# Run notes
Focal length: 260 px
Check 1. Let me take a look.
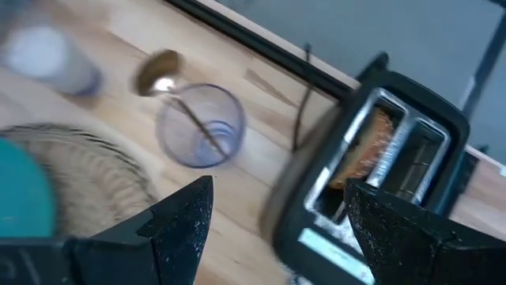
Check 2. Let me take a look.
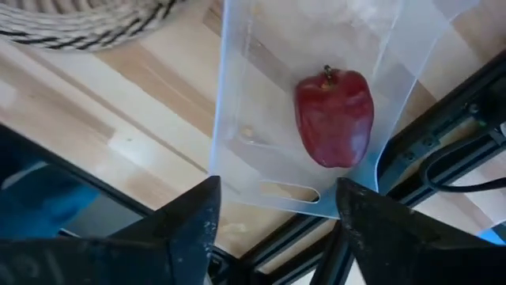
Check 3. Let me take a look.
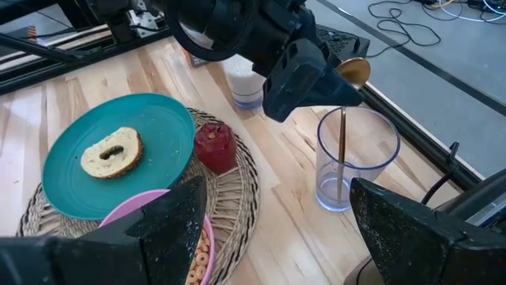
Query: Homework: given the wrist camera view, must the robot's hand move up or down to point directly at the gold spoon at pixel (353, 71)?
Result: up
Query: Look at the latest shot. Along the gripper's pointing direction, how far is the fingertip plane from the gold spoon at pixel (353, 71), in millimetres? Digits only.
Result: 179
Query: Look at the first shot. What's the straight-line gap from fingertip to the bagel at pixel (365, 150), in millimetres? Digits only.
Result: 164
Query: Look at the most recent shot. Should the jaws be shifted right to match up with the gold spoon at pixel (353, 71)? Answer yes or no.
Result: Yes
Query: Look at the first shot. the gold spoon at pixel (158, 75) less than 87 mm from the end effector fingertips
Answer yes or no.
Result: No
